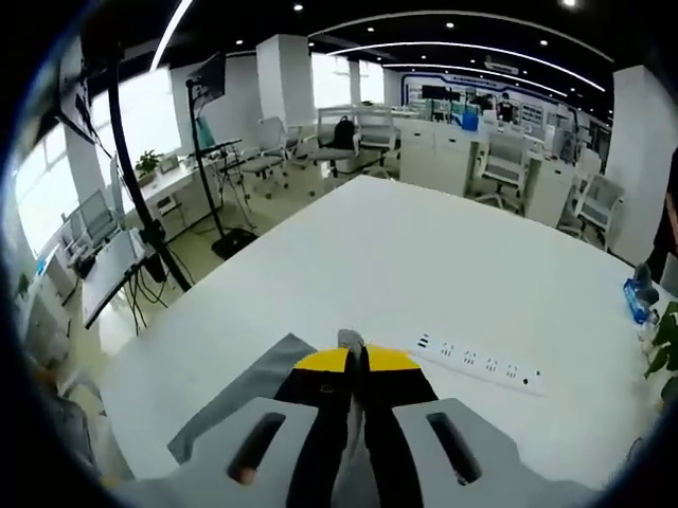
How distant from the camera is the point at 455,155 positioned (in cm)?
205.3

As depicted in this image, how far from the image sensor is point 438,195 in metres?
0.75

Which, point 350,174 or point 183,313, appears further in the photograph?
point 350,174

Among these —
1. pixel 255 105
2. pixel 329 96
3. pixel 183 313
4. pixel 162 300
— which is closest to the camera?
pixel 183 313

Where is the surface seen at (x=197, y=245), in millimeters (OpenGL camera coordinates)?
(-1628, 36, -1995)

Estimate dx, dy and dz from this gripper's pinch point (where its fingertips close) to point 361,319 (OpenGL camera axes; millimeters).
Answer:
(8, -68, -251)

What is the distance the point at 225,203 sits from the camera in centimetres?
262.5

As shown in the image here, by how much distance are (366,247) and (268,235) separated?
0.28 metres

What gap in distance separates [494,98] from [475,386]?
600.7 cm

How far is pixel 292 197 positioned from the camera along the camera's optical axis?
2525mm

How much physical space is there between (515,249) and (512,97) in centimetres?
656.4

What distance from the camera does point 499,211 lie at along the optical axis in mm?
656

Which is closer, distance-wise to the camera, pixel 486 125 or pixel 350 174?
pixel 486 125

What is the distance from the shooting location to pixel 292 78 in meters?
3.15

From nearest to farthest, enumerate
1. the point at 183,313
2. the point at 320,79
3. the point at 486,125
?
the point at 183,313
the point at 486,125
the point at 320,79

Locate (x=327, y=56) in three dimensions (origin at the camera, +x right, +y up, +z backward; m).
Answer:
(-0.558, 4.710, -3.996)

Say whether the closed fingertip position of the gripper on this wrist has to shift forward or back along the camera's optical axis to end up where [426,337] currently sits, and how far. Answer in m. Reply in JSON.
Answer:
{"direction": "forward", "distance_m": 0.211}

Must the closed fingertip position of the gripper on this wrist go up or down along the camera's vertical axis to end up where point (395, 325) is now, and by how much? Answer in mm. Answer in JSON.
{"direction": "down", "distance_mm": 76}

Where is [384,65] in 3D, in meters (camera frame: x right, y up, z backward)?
(1.043, 5.741, -5.242)

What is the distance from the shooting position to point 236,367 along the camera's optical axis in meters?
0.30

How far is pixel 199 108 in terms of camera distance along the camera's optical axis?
1.11m

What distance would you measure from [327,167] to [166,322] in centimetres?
329.5

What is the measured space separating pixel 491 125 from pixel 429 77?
14.946 ft

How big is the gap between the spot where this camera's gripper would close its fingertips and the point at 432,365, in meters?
0.24

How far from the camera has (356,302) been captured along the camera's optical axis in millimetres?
409

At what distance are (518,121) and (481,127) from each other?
3.53m

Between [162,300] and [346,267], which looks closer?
[346,267]
